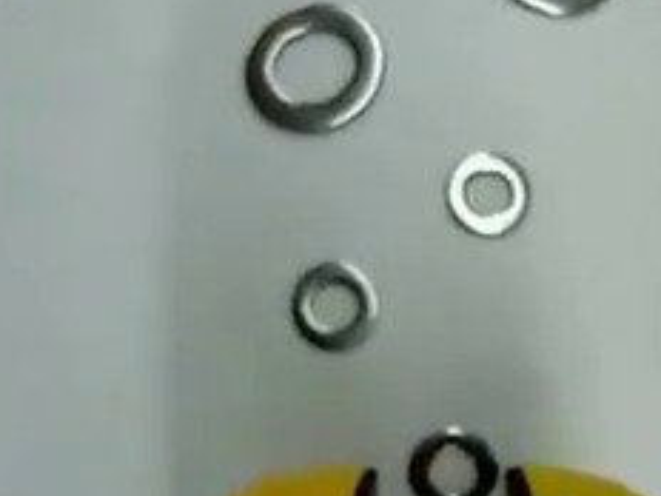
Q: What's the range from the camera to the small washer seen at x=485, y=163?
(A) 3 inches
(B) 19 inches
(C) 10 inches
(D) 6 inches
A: D
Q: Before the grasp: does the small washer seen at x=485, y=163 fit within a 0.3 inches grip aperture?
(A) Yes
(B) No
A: B
